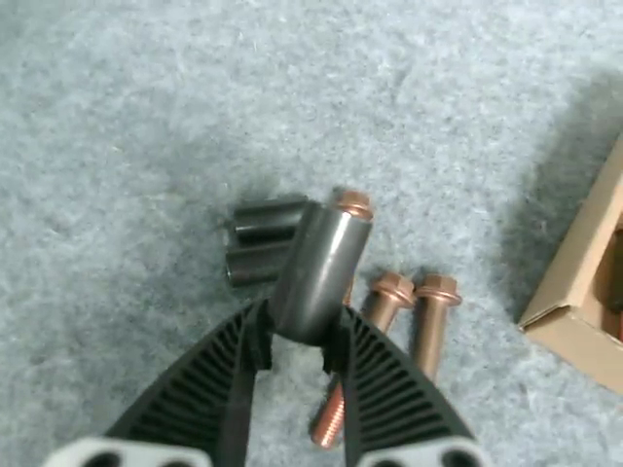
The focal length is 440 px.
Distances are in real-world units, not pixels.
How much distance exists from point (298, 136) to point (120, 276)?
108 mm

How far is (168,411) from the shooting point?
83 millimetres

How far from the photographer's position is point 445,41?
25.8 cm

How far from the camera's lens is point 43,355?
0.580ft

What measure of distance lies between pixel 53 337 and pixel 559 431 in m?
0.20

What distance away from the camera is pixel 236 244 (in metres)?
0.20

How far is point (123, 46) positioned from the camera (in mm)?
249

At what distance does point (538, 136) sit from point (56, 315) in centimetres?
24.4

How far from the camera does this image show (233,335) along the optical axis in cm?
11.1

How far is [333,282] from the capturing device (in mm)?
120

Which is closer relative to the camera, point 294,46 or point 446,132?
point 446,132

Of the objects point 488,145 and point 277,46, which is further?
point 277,46

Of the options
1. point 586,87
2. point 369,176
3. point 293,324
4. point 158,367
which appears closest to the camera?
point 293,324

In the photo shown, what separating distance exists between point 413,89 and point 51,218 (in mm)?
193

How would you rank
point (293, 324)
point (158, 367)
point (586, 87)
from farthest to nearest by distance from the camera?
point (586, 87) → point (158, 367) → point (293, 324)

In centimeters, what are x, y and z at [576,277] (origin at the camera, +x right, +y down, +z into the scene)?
(8.9, 1.5, 15.4)

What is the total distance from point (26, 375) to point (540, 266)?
22.1 centimetres

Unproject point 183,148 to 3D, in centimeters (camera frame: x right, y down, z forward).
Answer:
(-7.0, -4.3, 22.1)

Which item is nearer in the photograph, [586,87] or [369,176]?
[369,176]

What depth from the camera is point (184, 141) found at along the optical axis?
223 millimetres

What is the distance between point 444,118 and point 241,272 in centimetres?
13.5

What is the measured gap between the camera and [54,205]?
0.20m

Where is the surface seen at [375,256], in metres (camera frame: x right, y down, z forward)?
(0.024, 0.010, 0.199)
